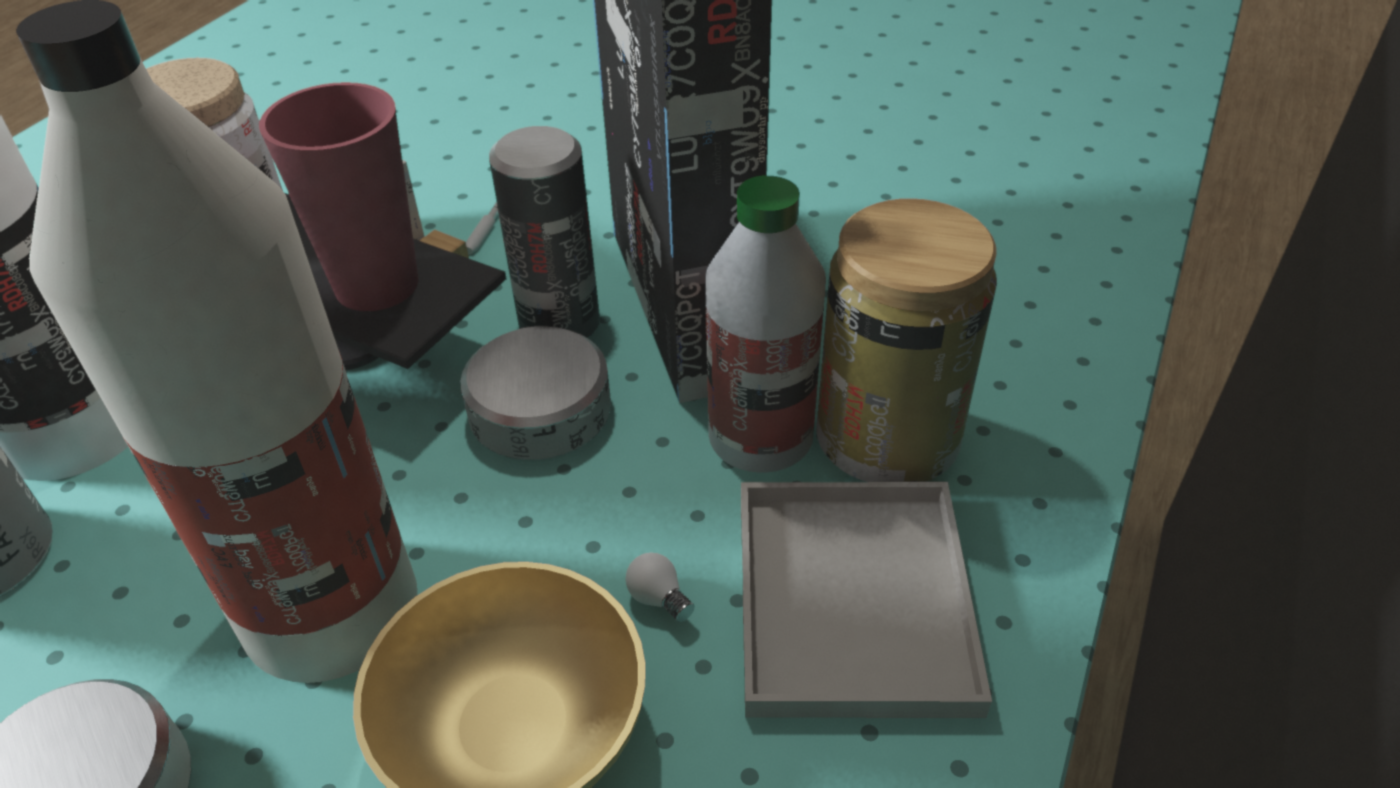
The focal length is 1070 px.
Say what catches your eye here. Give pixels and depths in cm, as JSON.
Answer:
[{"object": "can", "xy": [546, 228], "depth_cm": 61.5}, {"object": "cup", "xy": [348, 187], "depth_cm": 55.1}]

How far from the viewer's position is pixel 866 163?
2.738ft

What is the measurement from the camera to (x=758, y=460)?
599 mm

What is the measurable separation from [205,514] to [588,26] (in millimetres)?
713

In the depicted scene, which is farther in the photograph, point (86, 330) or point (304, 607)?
point (304, 607)

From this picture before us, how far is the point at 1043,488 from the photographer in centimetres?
59.4

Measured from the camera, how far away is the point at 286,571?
1.498 ft

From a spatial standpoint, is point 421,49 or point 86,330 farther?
point 421,49

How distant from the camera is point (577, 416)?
0.600 metres

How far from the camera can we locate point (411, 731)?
483 millimetres

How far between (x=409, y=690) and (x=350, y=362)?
24.9cm

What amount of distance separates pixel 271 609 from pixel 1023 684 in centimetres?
34.7

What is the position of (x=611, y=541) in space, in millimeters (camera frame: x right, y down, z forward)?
(-47, 79, 573)

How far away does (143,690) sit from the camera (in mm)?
477

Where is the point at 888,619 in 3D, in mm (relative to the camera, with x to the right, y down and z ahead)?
(93, 112, 531)

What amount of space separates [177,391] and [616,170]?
0.373 m

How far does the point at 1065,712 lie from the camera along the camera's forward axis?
49.7 cm
